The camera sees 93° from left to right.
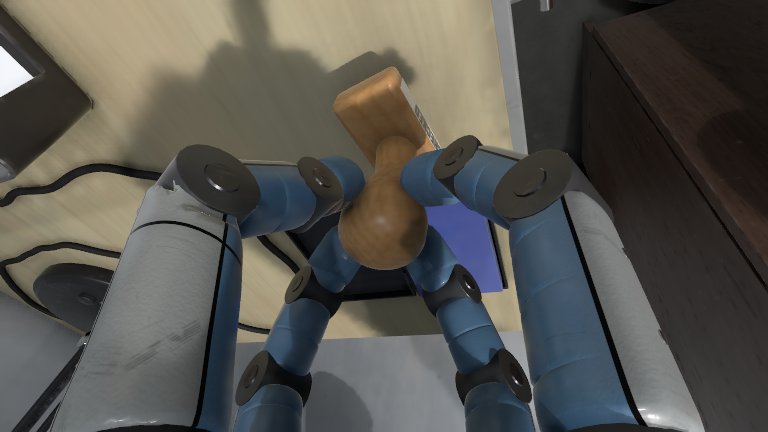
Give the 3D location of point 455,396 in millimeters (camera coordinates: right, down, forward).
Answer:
(149, 375, 763)

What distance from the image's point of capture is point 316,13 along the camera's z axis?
167mm

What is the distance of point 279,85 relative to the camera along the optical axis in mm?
195

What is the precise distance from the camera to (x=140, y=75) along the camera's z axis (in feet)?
0.664

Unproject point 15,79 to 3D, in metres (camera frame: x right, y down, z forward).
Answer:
(-0.211, -0.078, 0.210)

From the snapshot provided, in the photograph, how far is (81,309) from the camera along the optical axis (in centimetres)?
39.3

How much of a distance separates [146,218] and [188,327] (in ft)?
0.075

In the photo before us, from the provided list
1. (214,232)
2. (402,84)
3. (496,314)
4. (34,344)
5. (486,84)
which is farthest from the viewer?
(34,344)

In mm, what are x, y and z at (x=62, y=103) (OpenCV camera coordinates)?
(-175, -61, 200)

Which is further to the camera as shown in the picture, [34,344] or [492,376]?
[34,344]

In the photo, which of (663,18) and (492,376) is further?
(663,18)

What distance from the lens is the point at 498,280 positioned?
0.882 feet

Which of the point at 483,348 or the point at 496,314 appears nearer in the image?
the point at 483,348

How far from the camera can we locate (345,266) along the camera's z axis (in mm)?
136

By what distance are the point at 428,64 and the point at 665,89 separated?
0.556 m

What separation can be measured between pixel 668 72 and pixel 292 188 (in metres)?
0.704

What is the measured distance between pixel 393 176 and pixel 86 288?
1.257 feet

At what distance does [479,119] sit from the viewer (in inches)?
7.63

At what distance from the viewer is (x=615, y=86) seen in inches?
26.49

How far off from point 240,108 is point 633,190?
2.308ft

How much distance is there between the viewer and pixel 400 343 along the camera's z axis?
891 millimetres

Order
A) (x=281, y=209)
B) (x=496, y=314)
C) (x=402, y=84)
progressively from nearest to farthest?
(x=281, y=209)
(x=402, y=84)
(x=496, y=314)

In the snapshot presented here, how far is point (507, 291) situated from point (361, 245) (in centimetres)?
21.8
